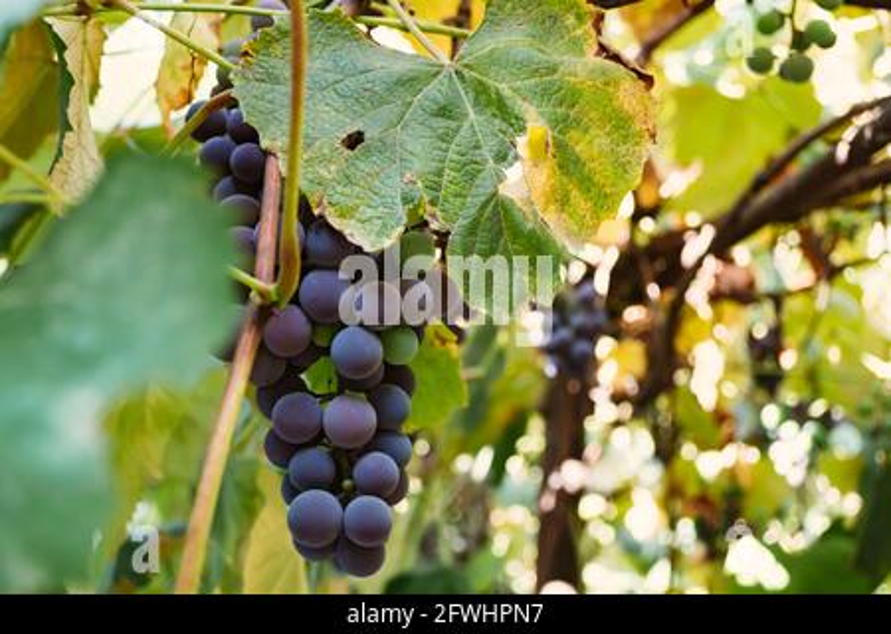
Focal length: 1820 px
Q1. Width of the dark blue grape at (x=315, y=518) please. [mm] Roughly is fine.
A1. 17mm.

